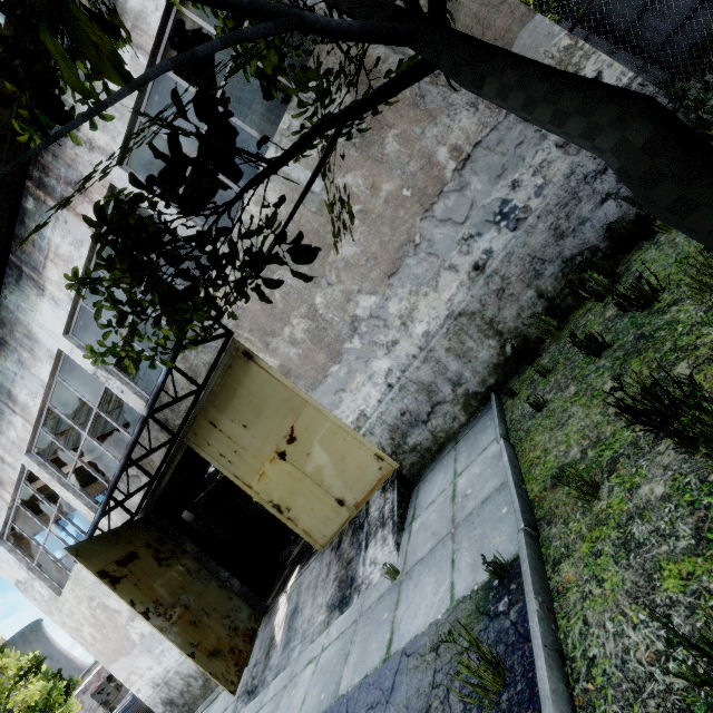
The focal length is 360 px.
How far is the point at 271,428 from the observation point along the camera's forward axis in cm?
717

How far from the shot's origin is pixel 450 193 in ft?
17.4

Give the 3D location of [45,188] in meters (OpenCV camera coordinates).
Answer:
(-6.35, -3.42, 7.27)

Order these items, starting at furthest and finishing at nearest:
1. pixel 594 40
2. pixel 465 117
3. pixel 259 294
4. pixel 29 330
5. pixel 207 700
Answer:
1. pixel 594 40
2. pixel 207 700
3. pixel 29 330
4. pixel 465 117
5. pixel 259 294

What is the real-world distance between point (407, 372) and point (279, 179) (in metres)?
3.88

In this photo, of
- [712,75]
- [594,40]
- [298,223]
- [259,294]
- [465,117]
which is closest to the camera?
[259,294]

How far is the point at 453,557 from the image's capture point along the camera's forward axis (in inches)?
144

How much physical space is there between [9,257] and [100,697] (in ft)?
149

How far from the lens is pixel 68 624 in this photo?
11.1 m

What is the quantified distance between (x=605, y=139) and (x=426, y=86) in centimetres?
400

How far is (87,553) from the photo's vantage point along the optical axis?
648cm

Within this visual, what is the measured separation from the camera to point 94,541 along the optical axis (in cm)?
686

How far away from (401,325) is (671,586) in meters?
4.61

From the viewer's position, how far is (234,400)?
7.25 metres

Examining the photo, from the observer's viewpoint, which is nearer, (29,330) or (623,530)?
(623,530)

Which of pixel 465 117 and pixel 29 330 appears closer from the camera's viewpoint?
pixel 465 117

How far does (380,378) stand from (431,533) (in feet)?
8.64

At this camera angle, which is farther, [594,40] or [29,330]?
[594,40]

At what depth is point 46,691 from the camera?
2002cm

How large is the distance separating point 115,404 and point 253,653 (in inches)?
472

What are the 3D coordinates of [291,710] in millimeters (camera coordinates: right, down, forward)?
(-859, 4663, 4699)

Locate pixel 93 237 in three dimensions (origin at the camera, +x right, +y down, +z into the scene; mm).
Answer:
(-2288, -1030, 3096)

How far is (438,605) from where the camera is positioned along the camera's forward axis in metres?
3.33
